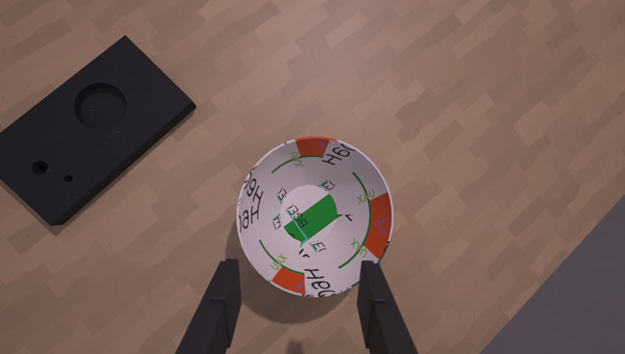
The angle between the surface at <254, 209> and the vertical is 34°.
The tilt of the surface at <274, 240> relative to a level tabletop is 53°.
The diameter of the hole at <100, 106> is 2.9 cm.
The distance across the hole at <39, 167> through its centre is 0.8 cm.
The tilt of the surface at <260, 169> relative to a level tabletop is 63°.
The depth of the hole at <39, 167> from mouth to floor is 1.0 cm.
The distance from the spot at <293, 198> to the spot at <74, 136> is 13.4 cm.
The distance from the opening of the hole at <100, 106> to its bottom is 0.7 cm.
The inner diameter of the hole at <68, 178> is 0.4 cm.
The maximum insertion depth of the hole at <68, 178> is 0.7 cm.
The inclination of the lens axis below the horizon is 80°.
